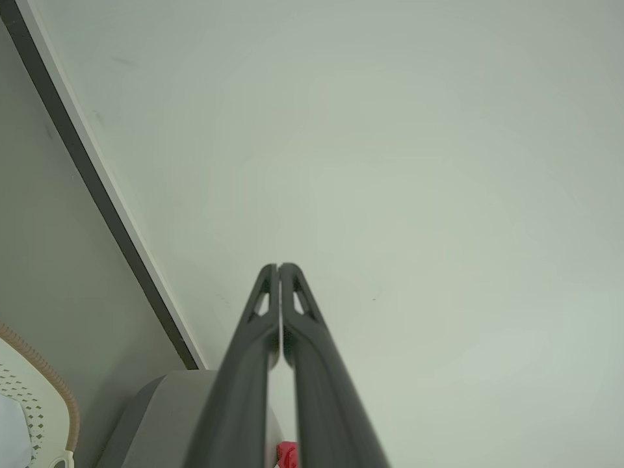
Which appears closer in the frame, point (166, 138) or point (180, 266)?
point (166, 138)

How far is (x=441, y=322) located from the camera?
0.846 m

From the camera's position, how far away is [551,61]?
557 millimetres

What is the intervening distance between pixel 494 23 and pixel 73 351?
0.931 meters

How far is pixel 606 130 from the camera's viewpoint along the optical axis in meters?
0.611

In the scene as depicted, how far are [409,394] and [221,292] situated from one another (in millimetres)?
672

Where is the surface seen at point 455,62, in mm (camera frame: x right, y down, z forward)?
(234, -282, 558)

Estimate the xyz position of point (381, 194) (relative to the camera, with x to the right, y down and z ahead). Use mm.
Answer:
(138, -81, 671)

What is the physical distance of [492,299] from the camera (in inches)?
31.79

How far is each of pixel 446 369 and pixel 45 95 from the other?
1182 mm

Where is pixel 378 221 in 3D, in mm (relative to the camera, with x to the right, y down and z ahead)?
(140, -27, 703)

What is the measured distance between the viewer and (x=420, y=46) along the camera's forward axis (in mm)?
545

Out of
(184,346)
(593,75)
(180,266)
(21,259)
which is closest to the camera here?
(21,259)

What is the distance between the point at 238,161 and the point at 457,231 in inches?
19.02

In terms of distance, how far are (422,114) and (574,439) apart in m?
1.262

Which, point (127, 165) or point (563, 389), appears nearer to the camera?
point (127, 165)

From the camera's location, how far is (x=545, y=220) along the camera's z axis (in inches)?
27.52

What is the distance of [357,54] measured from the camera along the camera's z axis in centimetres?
54.8

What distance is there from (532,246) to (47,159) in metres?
1.013

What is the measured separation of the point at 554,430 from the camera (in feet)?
3.562

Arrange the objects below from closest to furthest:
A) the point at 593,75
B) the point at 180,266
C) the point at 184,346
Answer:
the point at 593,75
the point at 180,266
the point at 184,346

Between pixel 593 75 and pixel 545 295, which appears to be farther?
pixel 545 295

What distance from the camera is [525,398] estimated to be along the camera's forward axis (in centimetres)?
99.8
